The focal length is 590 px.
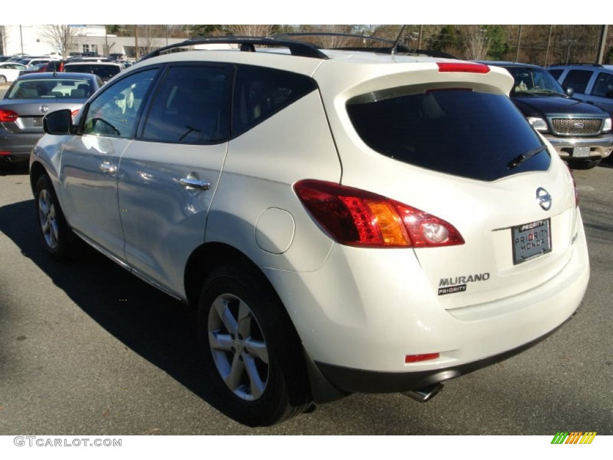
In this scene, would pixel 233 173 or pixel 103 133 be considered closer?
pixel 233 173

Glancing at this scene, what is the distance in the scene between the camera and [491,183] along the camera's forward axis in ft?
8.39

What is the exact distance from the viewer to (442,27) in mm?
49406

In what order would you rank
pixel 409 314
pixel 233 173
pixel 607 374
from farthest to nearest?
pixel 607 374 > pixel 233 173 > pixel 409 314

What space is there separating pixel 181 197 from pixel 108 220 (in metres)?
1.13

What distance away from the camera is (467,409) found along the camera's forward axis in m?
3.08

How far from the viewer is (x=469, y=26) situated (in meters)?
41.5

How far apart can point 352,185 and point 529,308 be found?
0.97 metres

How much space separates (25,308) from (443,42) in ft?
159

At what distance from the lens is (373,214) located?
2340 mm

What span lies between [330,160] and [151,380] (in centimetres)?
175

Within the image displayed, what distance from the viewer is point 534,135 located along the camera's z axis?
314 cm

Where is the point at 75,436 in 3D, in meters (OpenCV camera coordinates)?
(-1.13, 1.01, 2.88)

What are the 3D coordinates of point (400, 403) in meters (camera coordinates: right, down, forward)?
(0.50, 0.93, 3.14)

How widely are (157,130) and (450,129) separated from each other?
1792 mm

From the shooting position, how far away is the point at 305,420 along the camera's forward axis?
2973mm

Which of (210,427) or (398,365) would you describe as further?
(210,427)

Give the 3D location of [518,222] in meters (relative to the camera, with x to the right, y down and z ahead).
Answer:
(0.92, -0.03, 2.57)

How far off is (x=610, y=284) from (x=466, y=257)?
10.1 feet

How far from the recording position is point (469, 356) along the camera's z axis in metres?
2.42

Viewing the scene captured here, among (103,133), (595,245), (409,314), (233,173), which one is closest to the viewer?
(409,314)

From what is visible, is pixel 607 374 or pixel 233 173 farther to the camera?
pixel 607 374

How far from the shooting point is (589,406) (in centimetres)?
309
